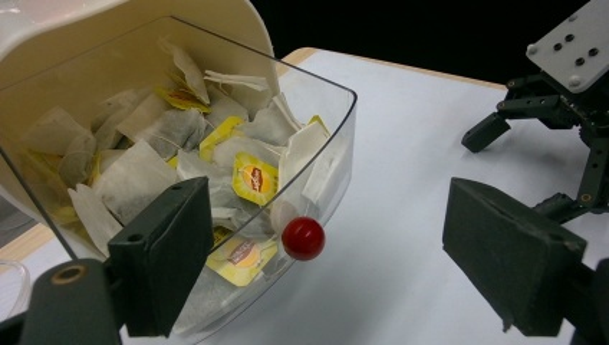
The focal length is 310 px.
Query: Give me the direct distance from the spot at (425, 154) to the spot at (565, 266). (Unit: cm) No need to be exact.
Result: Straight line: 28 cm.
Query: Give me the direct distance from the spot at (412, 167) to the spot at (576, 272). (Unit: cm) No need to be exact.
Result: Straight line: 26 cm.
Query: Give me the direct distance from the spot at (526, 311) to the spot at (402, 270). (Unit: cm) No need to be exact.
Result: Straight line: 19 cm.
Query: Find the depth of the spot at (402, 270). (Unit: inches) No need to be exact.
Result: Depth: 10 in.
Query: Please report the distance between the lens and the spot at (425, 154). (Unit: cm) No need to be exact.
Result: Approximately 33 cm.
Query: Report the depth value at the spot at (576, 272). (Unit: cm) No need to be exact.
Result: It's roughly 6 cm from the lens.
